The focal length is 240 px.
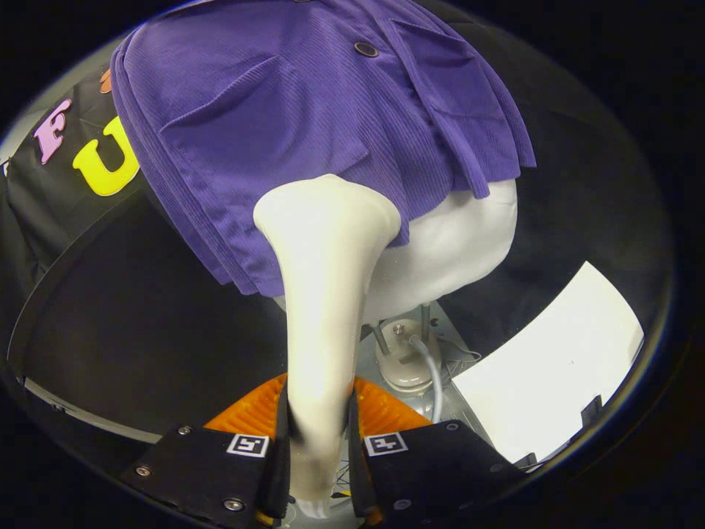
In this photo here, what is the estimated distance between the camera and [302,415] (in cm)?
9.0

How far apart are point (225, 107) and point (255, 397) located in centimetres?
23.2

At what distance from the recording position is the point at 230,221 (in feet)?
0.63

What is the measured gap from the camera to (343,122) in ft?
0.50

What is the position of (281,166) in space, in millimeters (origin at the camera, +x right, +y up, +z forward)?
(-53, 91, 171)

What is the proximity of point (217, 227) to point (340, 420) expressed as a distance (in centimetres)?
20.1

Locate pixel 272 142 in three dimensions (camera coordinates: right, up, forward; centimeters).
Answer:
(-5.9, 11.3, 16.2)

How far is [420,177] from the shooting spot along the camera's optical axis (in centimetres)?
17.9

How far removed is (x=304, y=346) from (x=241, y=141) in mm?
181

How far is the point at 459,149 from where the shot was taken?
0.16 m

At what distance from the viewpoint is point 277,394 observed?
0.337 ft

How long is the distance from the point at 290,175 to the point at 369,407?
0.604 ft

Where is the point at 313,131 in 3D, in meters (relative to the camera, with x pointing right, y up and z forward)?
(-0.025, 0.117, 0.157)

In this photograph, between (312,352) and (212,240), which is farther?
(212,240)

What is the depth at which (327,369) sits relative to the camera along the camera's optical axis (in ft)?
0.33

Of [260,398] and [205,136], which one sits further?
[205,136]

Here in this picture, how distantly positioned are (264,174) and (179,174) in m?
0.09

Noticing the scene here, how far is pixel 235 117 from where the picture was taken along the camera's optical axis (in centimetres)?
14.3

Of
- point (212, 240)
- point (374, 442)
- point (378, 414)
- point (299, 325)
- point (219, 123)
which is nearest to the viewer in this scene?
point (374, 442)

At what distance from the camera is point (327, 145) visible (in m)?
0.16

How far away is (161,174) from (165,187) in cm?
1.9

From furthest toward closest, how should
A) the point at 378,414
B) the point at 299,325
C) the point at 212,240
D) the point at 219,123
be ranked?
1. the point at 212,240
2. the point at 219,123
3. the point at 299,325
4. the point at 378,414

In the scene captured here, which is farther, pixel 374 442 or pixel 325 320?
pixel 325 320
